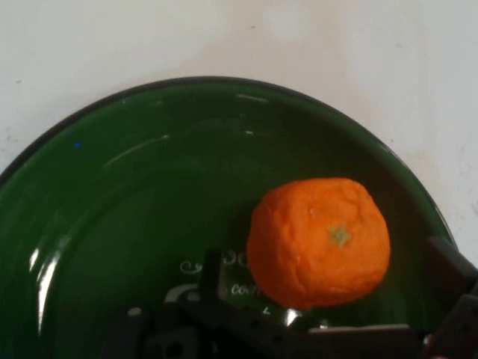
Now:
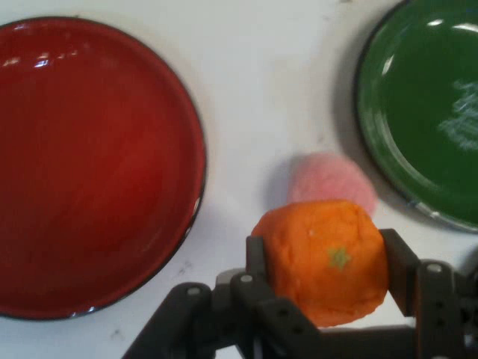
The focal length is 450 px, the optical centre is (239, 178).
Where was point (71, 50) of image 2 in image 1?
out of view
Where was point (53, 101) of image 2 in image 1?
out of view
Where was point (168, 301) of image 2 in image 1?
on the gripper
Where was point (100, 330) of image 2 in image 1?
out of view
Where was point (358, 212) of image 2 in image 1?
moved
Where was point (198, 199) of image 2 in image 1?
out of view
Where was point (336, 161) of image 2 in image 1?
out of view
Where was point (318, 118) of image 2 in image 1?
out of view
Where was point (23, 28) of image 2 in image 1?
out of view
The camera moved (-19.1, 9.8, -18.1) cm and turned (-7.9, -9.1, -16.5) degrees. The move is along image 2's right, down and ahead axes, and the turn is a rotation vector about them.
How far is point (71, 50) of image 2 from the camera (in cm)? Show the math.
Same point in image 1: out of view, so can't triangulate
Depth by eye ≈ 37.5 cm
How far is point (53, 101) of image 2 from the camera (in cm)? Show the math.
Same point in image 1: out of view, so can't triangulate
Depth by eye ≈ 37.7 cm
